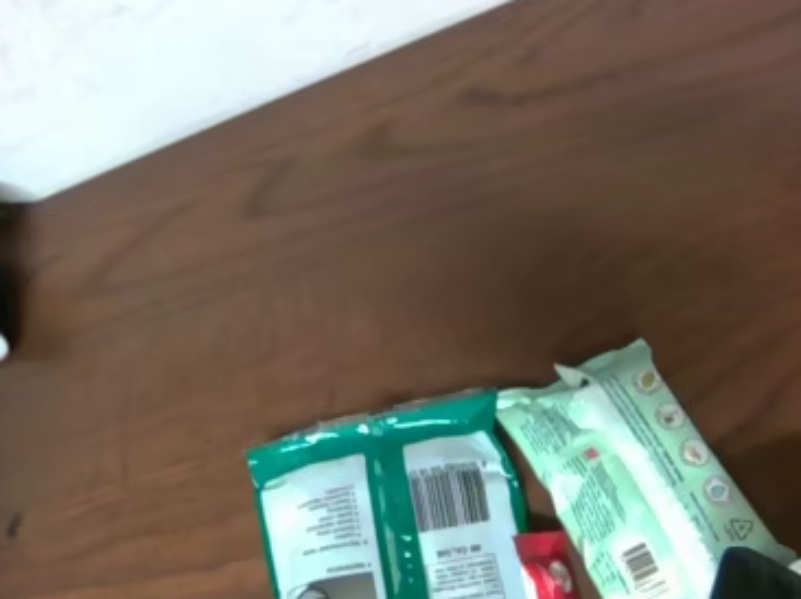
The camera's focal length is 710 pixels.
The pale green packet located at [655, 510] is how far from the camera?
Estimated at 0.321 m.
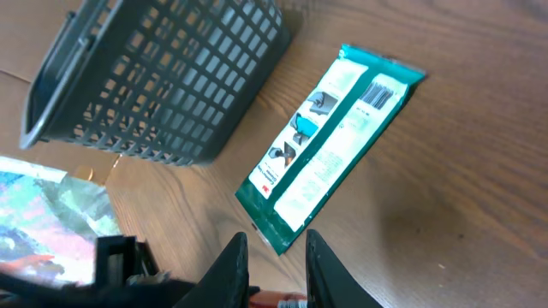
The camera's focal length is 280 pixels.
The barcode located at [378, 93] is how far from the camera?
Estimated at 0.364 m.
